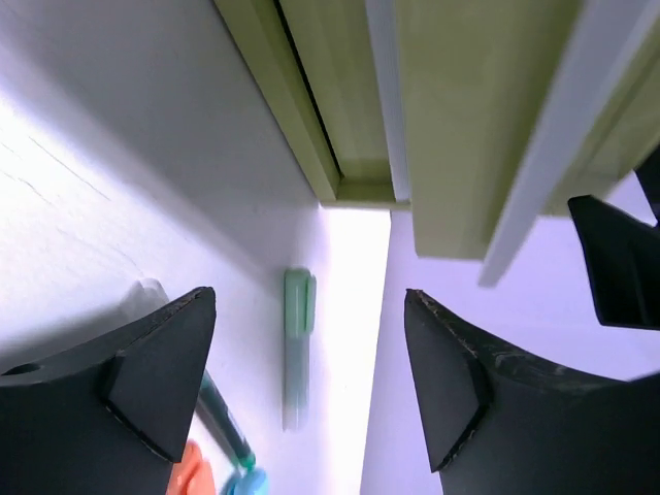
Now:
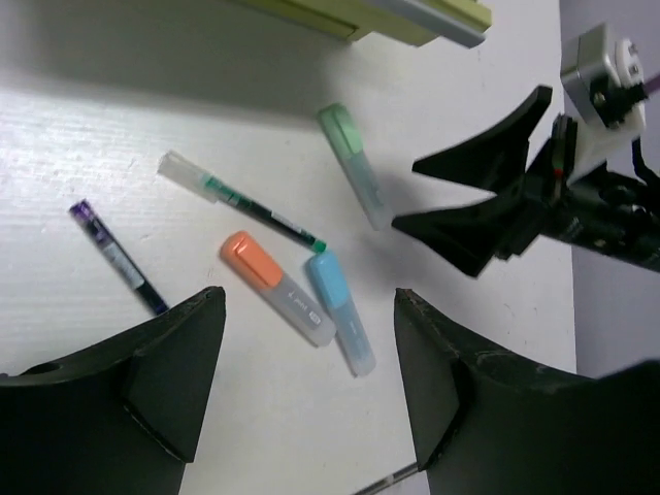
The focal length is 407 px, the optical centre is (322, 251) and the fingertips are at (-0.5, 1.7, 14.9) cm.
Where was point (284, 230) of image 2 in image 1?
[228, 438]
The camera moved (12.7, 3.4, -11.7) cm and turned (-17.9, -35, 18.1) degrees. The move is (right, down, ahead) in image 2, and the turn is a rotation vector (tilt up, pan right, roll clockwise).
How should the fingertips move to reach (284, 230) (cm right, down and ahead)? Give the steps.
In image 1: (228, 438)
Lens distortion: small
With the camera's turn undone = (228, 438) rotated by (17.9, 35, -18.1) degrees = (526, 286)
Shift in x = 526 - 284 = 242 px
Pixels from centre = 526 - 322 = 204 px
Depth = (focal length * move right - pixels from centre * move ahead) / shift = (407 * 12.7 - 204 * (-11.7)) / 242 = (5168.9 - (-2386.8)) / 242 = 7555.7 / 242 = 31.2 cm
Right of the camera = (x - centre x) * depth / focal length = (284 - 322) * 31.2 / 407 = -2.9 cm
Down from the camera = (y - centre y) * depth / focal length = (230 - 251) * 31.2 / 407 = -1.6 cm
Offset = (right, down, depth) - fingertips = (-2.9, -1.6, 31.2) - (-0.5, 1.7, 14.9) = (-2.4, -3.3, 16.3) cm
Would the fingertips close on that exact spot? no
